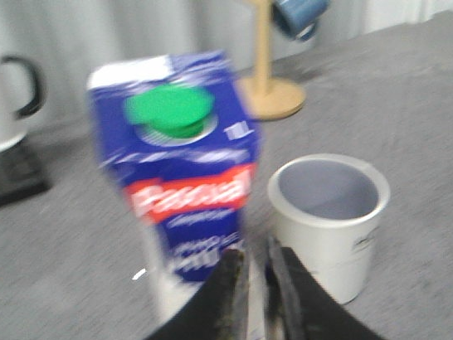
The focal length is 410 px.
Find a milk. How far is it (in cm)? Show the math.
Position in the image: (185, 177)
Edge pixels: (126, 196), (259, 145)
Size in pixels = sqrt((259 - 126)^2 + (196 - 145)^2) = 142 px
Real size ≈ 6.2 cm
Distance from the camera = focal length * real size / size in pixels = 410 * 6.2 / 142 = 17.9 cm
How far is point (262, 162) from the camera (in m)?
0.485
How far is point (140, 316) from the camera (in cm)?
31.9
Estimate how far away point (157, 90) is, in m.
0.188
